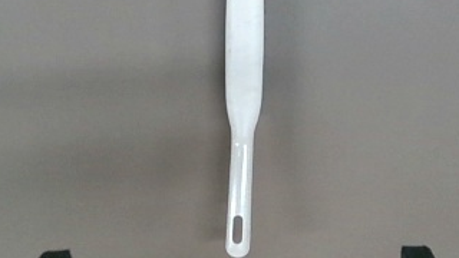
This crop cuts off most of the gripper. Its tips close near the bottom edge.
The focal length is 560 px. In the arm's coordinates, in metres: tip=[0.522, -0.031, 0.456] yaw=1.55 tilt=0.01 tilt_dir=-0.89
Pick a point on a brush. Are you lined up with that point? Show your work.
Brush: at (241, 82)
Where the gripper would land: (262, 62)
Error right in the image ≈ -0.023 m
Error up in the image ≈ -0.020 m
Image right, in the arm's axes = (cos(yaw), sin(yaw)) = (cos(1.55), sin(1.55)) = (0.021, 1.000)
Image up, in the arm's axes = (-sin(yaw), cos(yaw)) = (-1.000, 0.021)
Move = error right × image right + error up × image up = -0.023 × (0.021, 1.000) + (-0.020) × (-1.000, 0.021) = (0.020, -0.023) m
Target = tip + move = (0.522, -0.031) + (0.020, -0.023) = (0.542, -0.054) m
Distance to move = √(0.020² + (-0.023)²) = 0.030 m
Lined up (within 0.02 m)? 0.030 ≥ 0.02, so no
